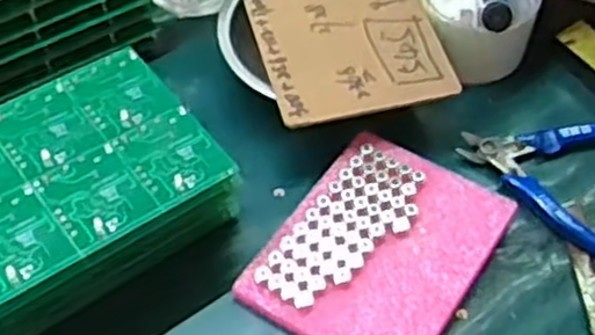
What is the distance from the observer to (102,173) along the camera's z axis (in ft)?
1.40

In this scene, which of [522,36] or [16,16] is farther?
[522,36]

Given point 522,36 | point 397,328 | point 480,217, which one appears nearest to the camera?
point 397,328

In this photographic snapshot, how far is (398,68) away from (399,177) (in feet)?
0.24

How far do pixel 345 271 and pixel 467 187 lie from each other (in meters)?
0.10

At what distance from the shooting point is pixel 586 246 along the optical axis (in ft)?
1.60

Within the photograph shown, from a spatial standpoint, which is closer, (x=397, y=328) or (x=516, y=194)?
(x=397, y=328)

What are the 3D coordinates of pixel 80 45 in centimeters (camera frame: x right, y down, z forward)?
(-13.9, -7.7, 54.9)

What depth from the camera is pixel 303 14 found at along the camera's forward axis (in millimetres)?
551

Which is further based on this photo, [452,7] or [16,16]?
[452,7]

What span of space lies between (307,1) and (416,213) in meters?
0.17

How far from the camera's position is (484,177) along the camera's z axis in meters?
0.52

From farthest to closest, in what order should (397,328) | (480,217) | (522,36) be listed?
(522,36) → (480,217) → (397,328)

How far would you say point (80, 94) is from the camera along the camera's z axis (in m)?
0.46

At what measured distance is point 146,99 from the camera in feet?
1.51

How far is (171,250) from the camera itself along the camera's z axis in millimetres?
466

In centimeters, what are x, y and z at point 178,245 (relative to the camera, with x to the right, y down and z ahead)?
(-6.7, 4.4, 46.9)

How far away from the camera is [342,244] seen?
468 millimetres

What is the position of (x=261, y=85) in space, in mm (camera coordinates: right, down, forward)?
(-22, -50, 516)

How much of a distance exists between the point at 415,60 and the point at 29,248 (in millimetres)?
265

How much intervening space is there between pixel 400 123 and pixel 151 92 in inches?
7.76

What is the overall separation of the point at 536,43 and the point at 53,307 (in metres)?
0.36

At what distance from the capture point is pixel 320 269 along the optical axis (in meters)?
0.46
